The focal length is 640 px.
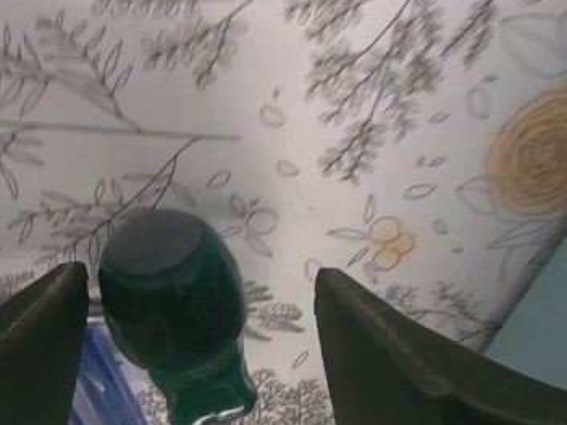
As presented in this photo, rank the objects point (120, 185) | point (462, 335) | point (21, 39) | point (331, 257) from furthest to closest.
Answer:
1. point (462, 335)
2. point (331, 257)
3. point (120, 185)
4. point (21, 39)

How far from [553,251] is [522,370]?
0.124 feet

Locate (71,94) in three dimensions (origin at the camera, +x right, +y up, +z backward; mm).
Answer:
(-48, 27, -139)

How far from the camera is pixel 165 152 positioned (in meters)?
0.152

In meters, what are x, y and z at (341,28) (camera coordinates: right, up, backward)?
(0.013, 0.043, -0.151)

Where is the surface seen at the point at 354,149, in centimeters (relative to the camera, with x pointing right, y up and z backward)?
(1.8, 1.6, -16.7)

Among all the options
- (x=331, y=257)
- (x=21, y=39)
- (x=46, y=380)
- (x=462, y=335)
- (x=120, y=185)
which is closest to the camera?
(x=46, y=380)

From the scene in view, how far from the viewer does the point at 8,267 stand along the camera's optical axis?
0.502ft

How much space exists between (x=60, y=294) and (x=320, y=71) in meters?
0.080

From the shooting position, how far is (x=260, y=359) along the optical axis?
0.191 meters

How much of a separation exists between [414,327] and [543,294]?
10.7 centimetres

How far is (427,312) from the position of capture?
0.202 metres

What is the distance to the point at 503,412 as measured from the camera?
0.068 m

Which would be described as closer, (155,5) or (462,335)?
(155,5)

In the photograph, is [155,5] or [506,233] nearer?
[155,5]

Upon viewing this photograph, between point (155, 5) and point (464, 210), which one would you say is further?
point (464, 210)

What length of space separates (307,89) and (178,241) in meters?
0.049

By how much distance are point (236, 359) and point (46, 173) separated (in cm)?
6.4

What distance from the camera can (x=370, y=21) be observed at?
15.3cm

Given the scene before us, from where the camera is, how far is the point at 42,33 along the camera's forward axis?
0.131 m

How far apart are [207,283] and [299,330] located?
60 mm

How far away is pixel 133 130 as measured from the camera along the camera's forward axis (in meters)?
0.147

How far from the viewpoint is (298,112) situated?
15.8 cm
